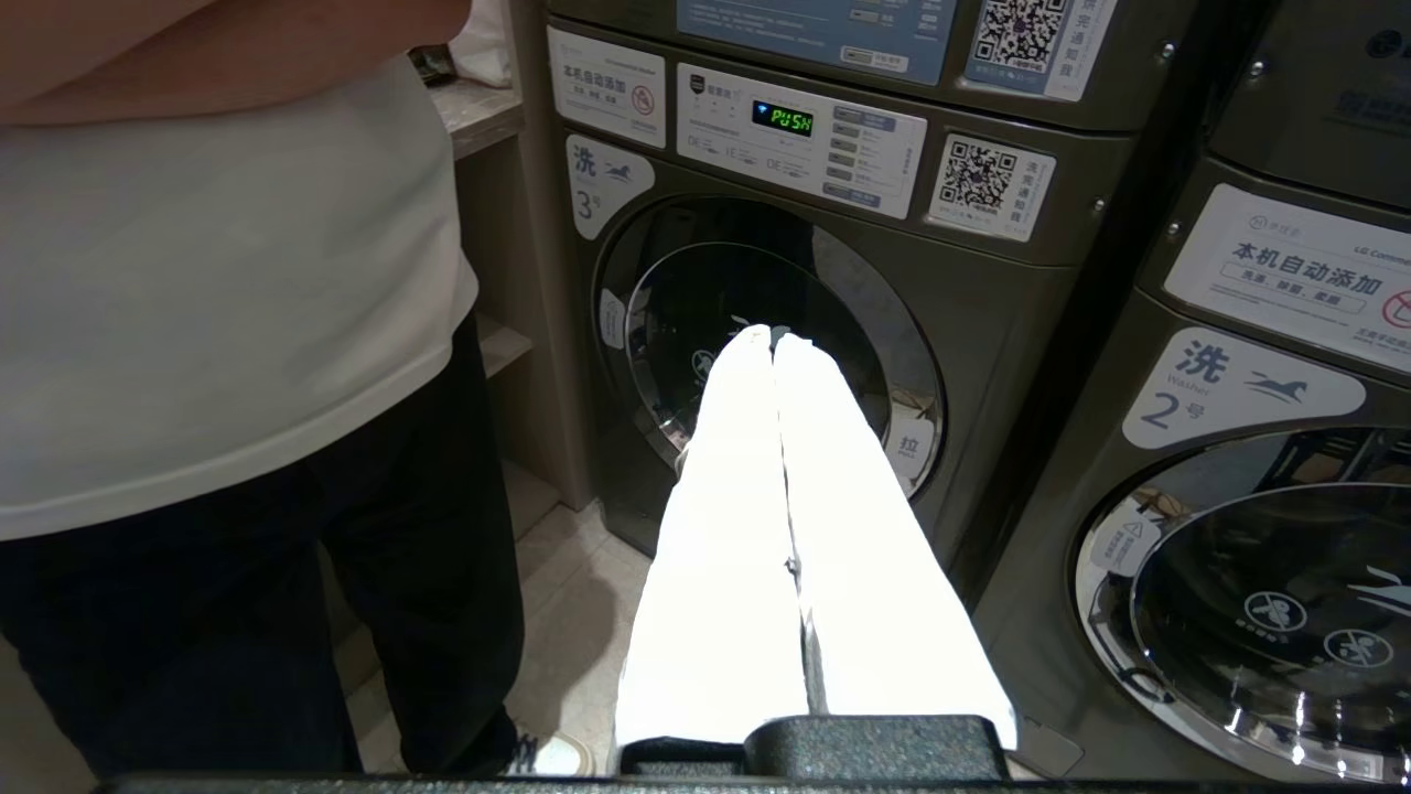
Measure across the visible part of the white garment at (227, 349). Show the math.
True span ≈ 20.9 cm
Edges: (187, 119), (250, 477)
Apparent span = sqrt((250 - 187)^2 + (477 - 119)^2) = 364 px
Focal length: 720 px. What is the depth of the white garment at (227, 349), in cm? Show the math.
Distance from the camera = focal length * true span / apparent span = 720 * 20.9 / 364 = 41.3 cm
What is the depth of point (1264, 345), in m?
0.637
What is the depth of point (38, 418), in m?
0.354
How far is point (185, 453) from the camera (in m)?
0.411
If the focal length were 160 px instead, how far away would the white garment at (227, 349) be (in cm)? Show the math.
Distance from the camera = focal length * true span / apparent span = 160 * 20.9 / 364 = 9.2 cm
